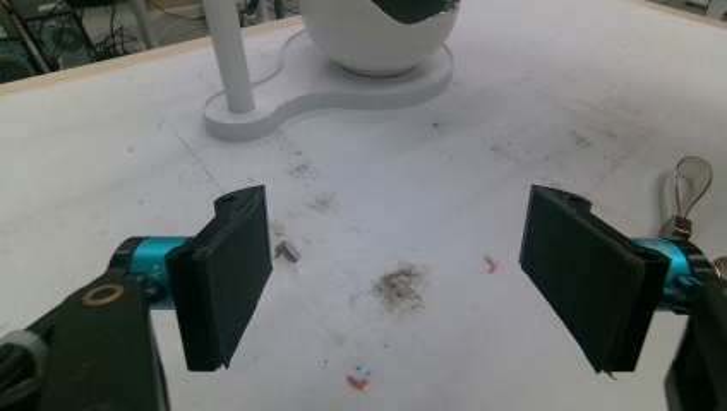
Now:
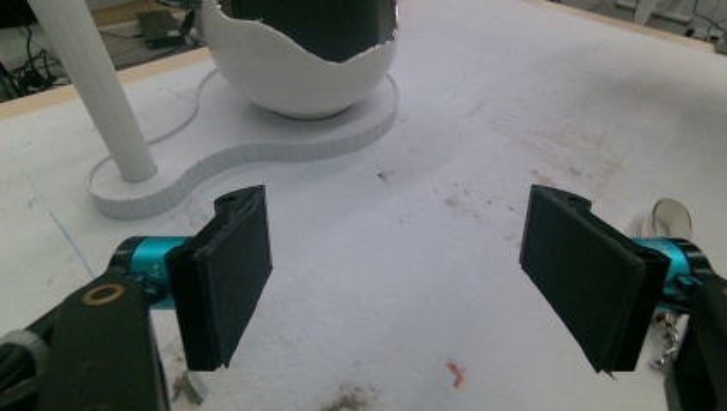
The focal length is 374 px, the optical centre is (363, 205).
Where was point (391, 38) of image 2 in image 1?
[454, 7]
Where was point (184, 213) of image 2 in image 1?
[275, 140]
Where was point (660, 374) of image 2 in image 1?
hidden
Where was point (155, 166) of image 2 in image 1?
[253, 103]
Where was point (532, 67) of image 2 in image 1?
[580, 48]
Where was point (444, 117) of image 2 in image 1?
[494, 84]
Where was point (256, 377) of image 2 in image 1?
[335, 251]
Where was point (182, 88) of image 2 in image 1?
[267, 49]
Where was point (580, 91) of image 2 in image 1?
[625, 70]
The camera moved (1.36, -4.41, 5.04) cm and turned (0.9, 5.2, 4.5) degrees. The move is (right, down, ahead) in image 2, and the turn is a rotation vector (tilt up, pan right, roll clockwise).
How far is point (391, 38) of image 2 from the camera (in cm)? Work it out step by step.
Same point in image 1: (454, 7)
Lens distortion: small
With the camera's turn undone = (454, 7) rotated by (-0.9, -5.2, -4.5) degrees = (403, 12)
Parallax in y = 12 − 38 = -26 px
Pixels from centre = 12 − 205 = -193 px
Depth = (focal length × move down − pixels from centre × move ahead) / parallax = (374 × (-4.41) − (-193) × 5.04) / (-26) = (-1649.34 − (-972.72)) / (-26) = -676.62 / (-26) = 26.0 cm
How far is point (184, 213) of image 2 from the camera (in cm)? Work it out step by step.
Same point in image 1: (275, 140)
Lens distortion: small
With the camera's turn undone = (275, 140) rotated by (-0.9, -5.2, -4.5) degrees = (234, 153)
Parallax in y = 153 − 213 = -60 px
Pixels from centre = 153 − 205 = -52 px
Depth = (focal length × move down − pixels from centre × move ahead) / parallax = (374 × (-4.41) − (-52) × 5.04) / (-60) = (-1649.34 − (-262.08)) / (-60) = -1387.26 / (-60) = 23.1 cm
